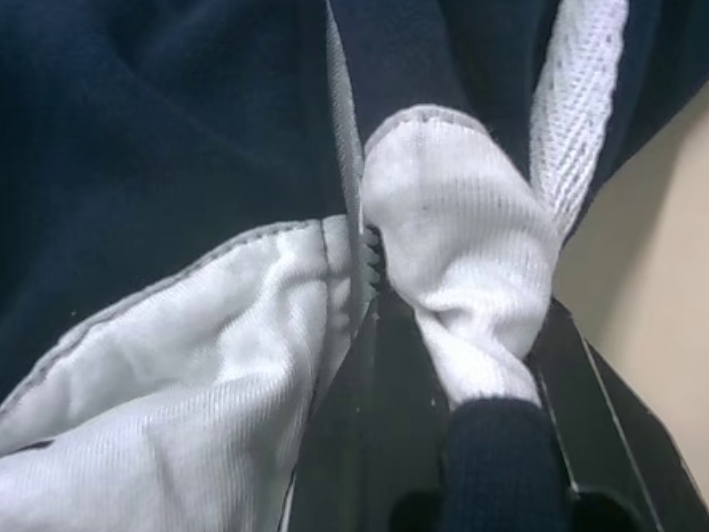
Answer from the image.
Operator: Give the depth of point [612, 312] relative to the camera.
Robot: 0.119 m
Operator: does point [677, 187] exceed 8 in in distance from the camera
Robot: No
